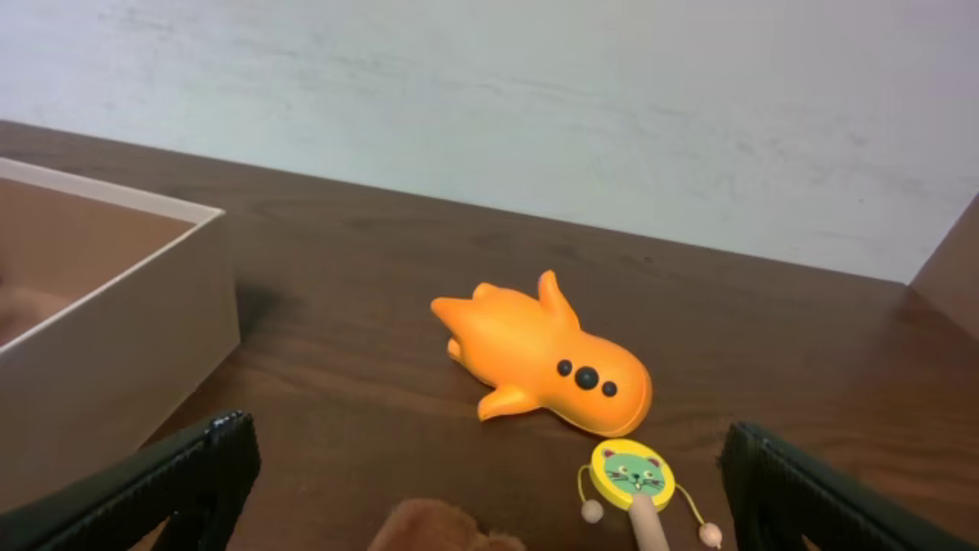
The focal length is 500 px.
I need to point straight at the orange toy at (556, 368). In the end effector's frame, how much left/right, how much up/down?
Go 42 millimeters to the right and 107 millimeters down.
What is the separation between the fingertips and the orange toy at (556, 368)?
Looks like 213 millimeters.
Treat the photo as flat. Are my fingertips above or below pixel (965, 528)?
In the photo, the fingertips are above pixel (965, 528).
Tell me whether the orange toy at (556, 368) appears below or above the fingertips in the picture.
In the picture, the orange toy at (556, 368) is above the fingertips.
